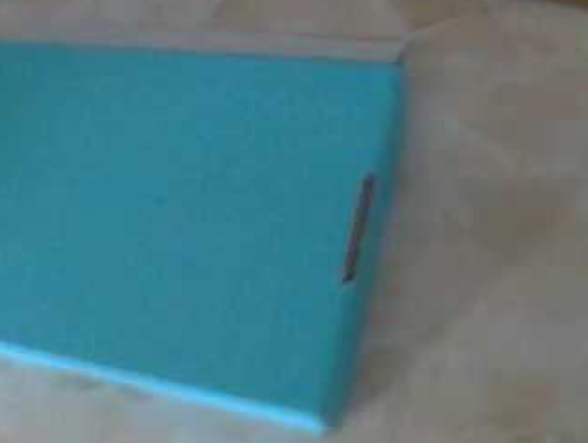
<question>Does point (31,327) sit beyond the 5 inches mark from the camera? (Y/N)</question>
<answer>Y.</answer>
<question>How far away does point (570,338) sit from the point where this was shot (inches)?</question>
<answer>9.6 inches.</answer>
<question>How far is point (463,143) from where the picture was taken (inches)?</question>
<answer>11.1 inches.</answer>
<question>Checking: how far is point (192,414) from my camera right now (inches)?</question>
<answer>10.0 inches.</answer>
